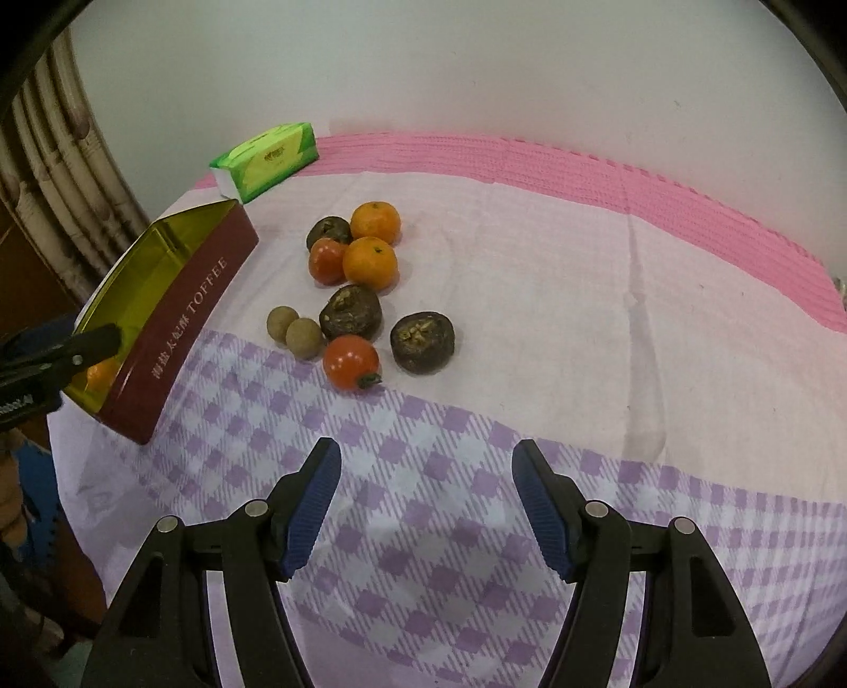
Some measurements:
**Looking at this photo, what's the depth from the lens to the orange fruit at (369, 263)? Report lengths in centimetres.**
Approx. 20.3 centimetres

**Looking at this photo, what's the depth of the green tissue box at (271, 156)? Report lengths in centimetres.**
Approx. 32.7 centimetres

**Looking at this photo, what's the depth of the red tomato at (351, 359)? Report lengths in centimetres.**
Approx. 16.8 centimetres

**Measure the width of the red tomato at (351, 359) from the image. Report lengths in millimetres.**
Approx. 31 millimetres

